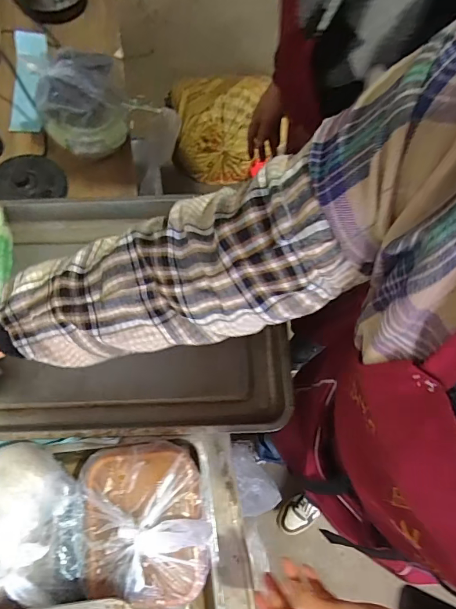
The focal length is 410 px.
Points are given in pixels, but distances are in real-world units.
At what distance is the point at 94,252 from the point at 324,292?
0.199m

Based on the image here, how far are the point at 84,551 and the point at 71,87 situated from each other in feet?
2.324

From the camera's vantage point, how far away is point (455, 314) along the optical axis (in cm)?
22.3

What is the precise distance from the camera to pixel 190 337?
332 mm

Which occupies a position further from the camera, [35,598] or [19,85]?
[19,85]

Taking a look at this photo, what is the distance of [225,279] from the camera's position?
28.0 centimetres

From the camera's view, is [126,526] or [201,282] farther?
[126,526]

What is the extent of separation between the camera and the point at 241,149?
1.664 meters

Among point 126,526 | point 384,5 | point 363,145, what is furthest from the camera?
point 126,526

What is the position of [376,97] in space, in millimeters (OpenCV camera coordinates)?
(75, -101, 238)

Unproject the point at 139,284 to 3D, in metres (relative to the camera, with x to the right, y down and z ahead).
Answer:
(-0.070, -0.010, 0.320)

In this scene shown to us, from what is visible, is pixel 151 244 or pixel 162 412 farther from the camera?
pixel 162 412

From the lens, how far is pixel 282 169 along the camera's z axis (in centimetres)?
27.6

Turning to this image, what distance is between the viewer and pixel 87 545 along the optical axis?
1.482 feet

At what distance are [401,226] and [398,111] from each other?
0.051 m

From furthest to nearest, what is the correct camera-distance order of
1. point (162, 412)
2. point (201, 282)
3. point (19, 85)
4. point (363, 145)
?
point (19, 85) > point (162, 412) > point (201, 282) > point (363, 145)

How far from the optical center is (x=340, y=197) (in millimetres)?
242

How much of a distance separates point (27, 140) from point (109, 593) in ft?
2.676

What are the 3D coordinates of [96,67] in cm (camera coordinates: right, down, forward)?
(-22.1, -37.3, 74.2)

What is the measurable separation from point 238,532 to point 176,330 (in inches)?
14.12

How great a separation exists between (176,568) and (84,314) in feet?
1.088

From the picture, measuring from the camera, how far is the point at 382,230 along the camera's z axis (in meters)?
0.231

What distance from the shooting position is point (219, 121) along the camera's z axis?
167.0 cm
